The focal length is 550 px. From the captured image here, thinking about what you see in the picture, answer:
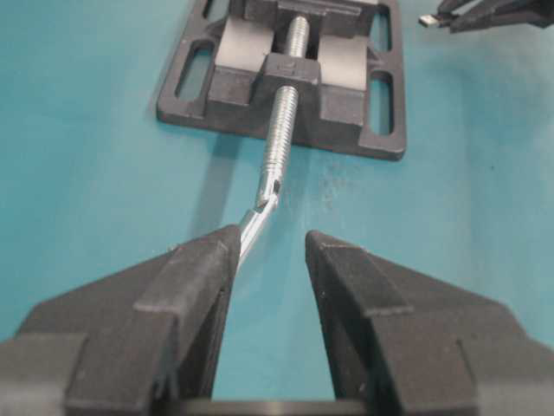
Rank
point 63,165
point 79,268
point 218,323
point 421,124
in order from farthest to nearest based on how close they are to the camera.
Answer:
1. point 421,124
2. point 63,165
3. point 79,268
4. point 218,323

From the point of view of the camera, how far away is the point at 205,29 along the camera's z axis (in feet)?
1.357

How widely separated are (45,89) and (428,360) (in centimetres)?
34.4

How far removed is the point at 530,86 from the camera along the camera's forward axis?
43.5 centimetres

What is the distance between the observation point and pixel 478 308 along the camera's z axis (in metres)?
0.100

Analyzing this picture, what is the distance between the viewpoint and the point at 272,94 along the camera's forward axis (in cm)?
33.3

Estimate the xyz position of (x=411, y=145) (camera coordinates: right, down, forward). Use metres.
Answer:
(0.099, -0.041, 0.378)

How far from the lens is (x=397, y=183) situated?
355 mm

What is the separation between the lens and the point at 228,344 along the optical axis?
27.6 centimetres

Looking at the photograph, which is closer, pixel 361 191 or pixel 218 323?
pixel 218 323

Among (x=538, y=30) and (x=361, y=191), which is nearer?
(x=361, y=191)

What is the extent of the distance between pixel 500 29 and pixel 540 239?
0.225 m

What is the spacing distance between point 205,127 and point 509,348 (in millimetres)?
290

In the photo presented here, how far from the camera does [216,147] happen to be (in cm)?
35.4

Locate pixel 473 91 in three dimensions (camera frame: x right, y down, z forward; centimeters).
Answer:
(15.8, -8.7, 42.2)

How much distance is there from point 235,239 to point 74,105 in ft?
0.854

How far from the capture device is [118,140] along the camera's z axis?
0.347 m

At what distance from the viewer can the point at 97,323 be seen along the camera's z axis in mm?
84

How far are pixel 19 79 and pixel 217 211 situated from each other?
170 millimetres

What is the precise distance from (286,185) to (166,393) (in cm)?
26.4

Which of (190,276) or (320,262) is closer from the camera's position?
(190,276)

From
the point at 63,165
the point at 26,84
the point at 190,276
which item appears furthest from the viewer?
the point at 26,84

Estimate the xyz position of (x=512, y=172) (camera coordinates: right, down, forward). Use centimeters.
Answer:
(16.7, -2.2, 37.5)
